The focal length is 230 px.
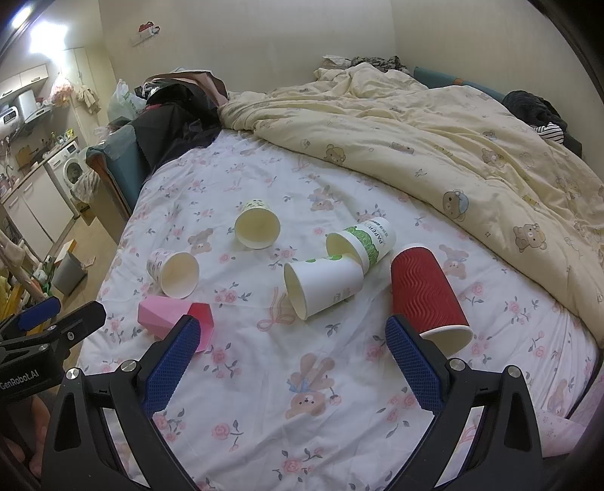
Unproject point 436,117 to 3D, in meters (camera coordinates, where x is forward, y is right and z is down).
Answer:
(0.529, 0.444, -0.413)

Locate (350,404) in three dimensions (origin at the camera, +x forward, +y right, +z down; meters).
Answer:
(0.194, 0.059, 0.155)

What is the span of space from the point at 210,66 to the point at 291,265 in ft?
5.16

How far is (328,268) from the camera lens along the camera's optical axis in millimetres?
255

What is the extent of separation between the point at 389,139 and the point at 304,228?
286mm

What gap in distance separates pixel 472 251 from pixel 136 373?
16.07 inches

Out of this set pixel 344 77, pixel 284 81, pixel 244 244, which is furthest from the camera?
pixel 284 81

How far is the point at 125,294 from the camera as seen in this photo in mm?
322

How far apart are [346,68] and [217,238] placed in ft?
4.82

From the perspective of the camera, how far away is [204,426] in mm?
187

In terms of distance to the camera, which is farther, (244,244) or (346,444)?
(244,244)

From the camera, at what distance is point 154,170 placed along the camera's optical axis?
59.6cm

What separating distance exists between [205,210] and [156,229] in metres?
0.12

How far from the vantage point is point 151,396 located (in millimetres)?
60

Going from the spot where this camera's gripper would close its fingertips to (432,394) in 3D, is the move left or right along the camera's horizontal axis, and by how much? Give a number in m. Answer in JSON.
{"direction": "right", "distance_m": 0.049}

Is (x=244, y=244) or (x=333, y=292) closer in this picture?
(x=333, y=292)

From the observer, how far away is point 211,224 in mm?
431

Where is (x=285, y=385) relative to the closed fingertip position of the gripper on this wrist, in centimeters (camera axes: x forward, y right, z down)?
(9.0, -0.8, 10.7)

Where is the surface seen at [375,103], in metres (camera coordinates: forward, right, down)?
(0.685, 0.300, -0.537)

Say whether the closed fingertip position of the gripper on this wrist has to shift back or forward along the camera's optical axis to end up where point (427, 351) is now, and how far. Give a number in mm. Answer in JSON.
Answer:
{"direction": "back", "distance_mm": 53}

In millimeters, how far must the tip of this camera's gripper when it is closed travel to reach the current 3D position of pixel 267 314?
169

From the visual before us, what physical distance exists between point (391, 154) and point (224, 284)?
15.27 inches

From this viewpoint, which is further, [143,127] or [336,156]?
[143,127]

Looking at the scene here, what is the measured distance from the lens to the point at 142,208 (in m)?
0.48

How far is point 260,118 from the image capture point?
67.6 cm

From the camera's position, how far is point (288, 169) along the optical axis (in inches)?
21.27

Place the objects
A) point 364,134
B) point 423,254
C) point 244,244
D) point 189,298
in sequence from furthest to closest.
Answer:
point 364,134
point 244,244
point 189,298
point 423,254
